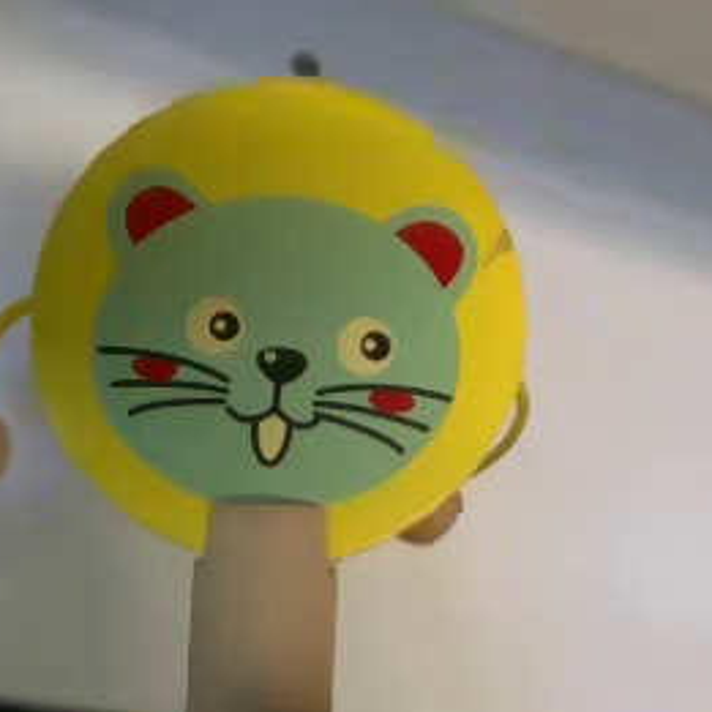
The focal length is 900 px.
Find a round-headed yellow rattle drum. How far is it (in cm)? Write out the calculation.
Position in the image: (274, 312)
Edges: (195, 549), (322, 83)
Apparent size = √((322 - 195)² + (549 - 83)²) = 483 px
Real size ≈ 4.6 cm
Distance = focal length × real size / apparent size = 900 × 4.6 / 483 = 8.6 cm
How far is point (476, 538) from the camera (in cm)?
20.9
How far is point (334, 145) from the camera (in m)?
0.08
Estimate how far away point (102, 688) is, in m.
0.17
